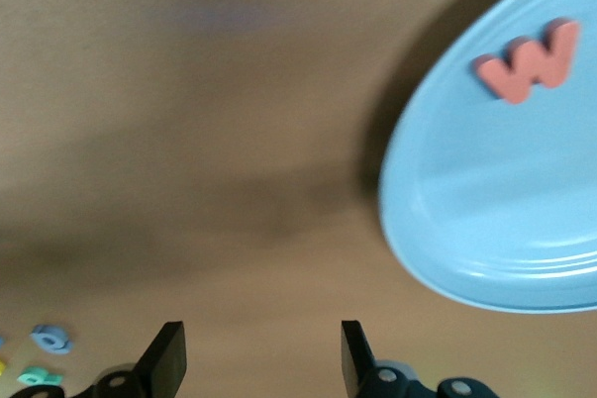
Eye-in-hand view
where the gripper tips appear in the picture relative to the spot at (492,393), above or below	Above
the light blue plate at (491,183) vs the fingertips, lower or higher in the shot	Higher
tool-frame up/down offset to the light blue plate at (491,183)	Up: 6cm
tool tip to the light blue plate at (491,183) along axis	4cm
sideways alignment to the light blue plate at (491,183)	Right: 11cm
